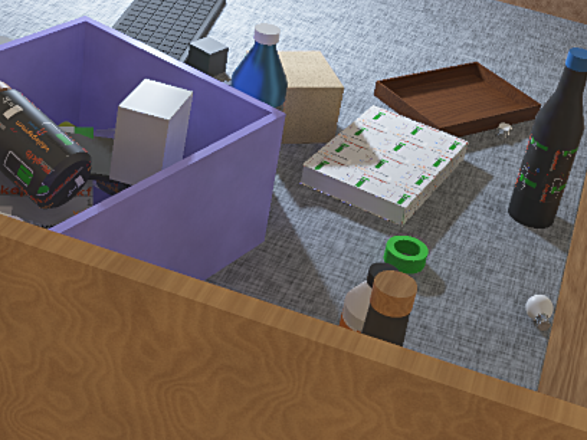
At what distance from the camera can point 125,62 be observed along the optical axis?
1332 mm

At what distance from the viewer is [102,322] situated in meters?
0.72

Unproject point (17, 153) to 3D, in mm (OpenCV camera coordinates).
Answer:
(-265, -64, 1100)

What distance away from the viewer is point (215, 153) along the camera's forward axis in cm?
114.6

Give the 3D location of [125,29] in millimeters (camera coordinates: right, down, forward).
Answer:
(-249, -283, 1691)

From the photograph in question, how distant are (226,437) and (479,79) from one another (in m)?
1.14

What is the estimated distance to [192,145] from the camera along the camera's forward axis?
1320 millimetres

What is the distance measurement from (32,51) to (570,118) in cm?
63.3

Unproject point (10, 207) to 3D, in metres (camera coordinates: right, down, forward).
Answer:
(-0.283, -0.012, 1.146)

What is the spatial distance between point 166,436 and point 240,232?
0.53 meters

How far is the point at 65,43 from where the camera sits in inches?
52.55

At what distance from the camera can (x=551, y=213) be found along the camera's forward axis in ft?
4.69

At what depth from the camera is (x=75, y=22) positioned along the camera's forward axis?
1.34 m

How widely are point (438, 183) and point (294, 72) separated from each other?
23.9cm

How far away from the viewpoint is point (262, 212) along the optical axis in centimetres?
128.9

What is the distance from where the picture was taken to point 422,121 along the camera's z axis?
62.82 inches

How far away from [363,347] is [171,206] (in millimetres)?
488
